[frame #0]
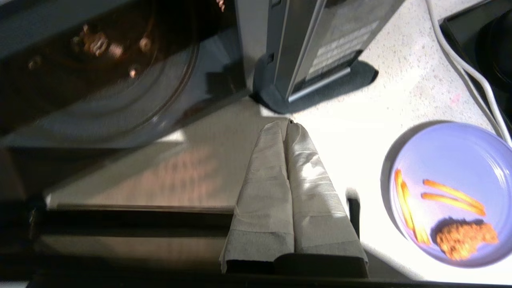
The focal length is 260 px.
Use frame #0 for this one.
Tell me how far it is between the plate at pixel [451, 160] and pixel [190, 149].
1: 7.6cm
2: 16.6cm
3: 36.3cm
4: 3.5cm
3

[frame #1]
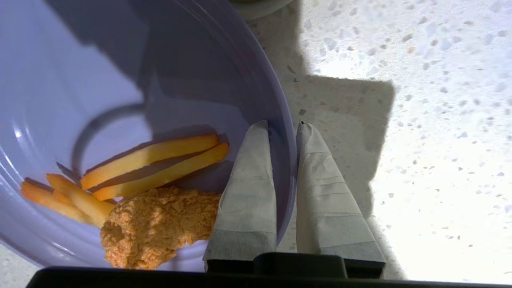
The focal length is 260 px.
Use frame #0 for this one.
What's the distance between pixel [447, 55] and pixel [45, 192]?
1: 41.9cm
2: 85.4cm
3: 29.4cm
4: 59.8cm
4

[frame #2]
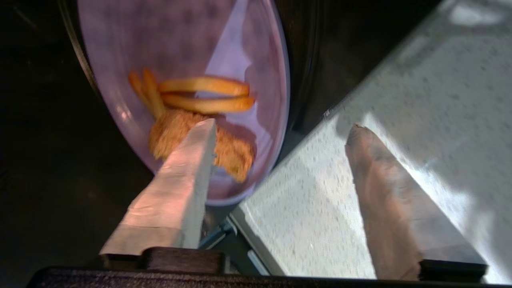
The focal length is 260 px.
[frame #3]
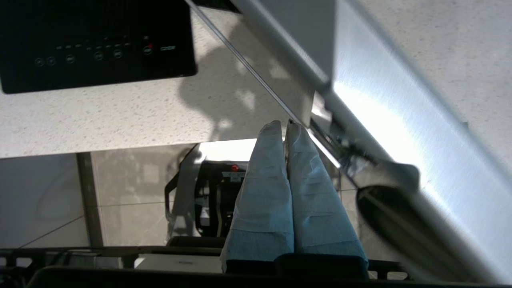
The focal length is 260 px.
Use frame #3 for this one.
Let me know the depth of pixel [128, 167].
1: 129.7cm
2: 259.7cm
1

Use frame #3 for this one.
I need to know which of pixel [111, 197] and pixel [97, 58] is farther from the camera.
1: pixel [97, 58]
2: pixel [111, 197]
2

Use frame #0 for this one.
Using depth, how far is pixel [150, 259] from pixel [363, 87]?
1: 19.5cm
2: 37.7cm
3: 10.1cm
2

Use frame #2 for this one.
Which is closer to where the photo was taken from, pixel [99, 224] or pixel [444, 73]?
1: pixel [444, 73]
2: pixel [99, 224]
1

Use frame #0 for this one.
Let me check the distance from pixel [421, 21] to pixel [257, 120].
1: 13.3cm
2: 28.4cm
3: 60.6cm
2

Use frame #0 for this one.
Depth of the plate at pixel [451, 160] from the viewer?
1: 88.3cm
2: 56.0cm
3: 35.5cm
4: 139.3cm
3

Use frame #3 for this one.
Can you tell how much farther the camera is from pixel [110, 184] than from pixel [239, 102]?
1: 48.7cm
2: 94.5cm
2

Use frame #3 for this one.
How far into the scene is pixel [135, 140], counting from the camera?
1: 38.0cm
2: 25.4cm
1

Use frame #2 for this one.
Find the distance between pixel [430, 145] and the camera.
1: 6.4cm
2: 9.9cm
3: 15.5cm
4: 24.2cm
3

